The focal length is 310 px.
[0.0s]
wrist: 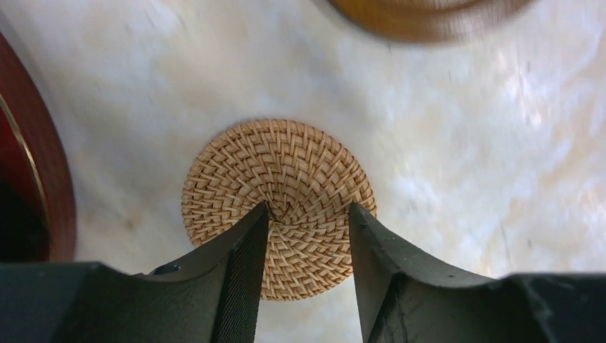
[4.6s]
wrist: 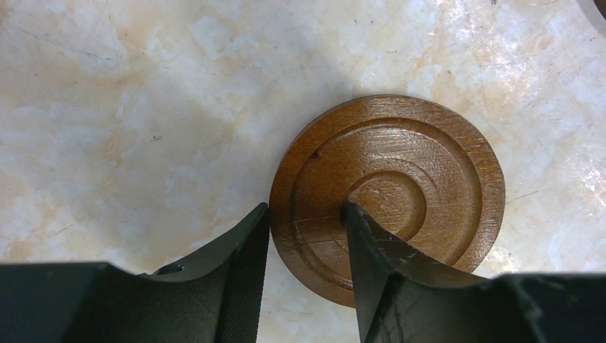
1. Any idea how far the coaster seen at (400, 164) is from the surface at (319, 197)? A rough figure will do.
roughly 40 mm
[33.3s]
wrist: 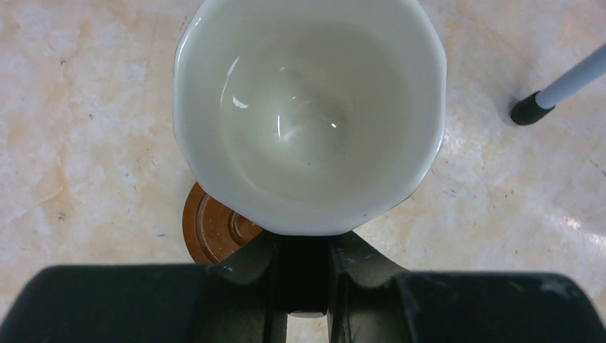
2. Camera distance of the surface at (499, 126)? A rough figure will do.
roughly 242 mm
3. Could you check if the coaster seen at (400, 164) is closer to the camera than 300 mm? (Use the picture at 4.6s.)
yes
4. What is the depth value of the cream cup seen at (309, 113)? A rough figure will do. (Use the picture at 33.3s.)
roughly 121 mm
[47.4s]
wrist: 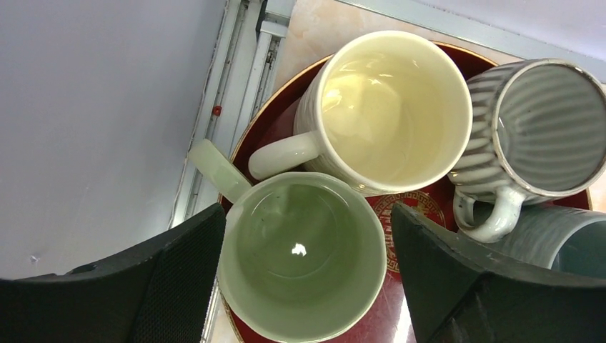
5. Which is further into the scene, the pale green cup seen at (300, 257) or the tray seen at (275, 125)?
the tray
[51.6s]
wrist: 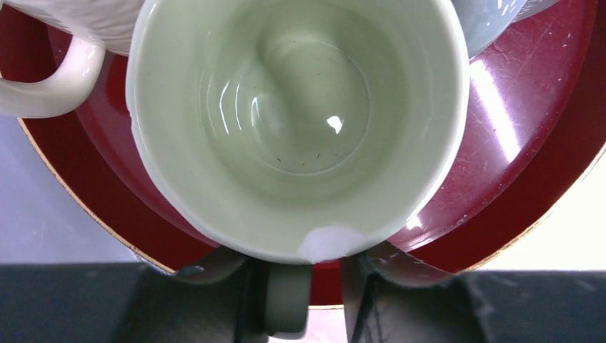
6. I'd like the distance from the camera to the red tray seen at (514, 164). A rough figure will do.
roughly 166 mm
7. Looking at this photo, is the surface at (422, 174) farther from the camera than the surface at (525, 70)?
no
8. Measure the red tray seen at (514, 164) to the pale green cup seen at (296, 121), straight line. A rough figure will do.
roughly 120 mm
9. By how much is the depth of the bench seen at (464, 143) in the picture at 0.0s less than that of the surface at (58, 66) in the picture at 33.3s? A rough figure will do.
96 mm
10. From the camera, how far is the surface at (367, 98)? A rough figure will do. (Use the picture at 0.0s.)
roughly 141 mm
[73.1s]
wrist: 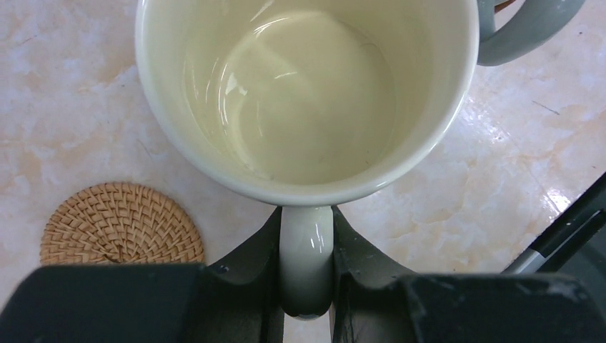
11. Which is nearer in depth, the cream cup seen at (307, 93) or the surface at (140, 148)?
the cream cup seen at (307, 93)
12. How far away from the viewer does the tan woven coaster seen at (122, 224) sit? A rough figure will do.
roughly 188 mm
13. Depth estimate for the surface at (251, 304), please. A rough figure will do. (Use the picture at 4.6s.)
roughly 97 mm
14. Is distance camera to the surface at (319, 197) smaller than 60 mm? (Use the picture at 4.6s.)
no
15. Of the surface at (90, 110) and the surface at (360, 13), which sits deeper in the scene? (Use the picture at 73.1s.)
the surface at (90, 110)
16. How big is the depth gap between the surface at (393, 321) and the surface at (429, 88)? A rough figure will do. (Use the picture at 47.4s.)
roughly 49 mm
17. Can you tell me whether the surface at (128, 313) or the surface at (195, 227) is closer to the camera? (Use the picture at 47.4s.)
the surface at (128, 313)
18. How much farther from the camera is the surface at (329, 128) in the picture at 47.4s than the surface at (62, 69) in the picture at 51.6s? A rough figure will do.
103 mm
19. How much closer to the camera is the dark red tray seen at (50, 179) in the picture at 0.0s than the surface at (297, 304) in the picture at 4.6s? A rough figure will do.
32 mm
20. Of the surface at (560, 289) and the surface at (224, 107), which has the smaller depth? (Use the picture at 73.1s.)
the surface at (560, 289)
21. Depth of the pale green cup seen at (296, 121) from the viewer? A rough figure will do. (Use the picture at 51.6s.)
roughly 157 mm
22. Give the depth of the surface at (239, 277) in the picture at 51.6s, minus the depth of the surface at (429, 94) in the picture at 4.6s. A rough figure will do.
-73 mm
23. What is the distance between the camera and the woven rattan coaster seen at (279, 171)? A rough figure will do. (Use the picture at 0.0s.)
roughly 150 mm
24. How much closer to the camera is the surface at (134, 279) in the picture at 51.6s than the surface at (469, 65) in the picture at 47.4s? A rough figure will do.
216 mm
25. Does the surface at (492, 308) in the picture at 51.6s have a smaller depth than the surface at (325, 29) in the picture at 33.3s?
yes
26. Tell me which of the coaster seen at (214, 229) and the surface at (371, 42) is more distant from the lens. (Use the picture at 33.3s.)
the coaster seen at (214, 229)
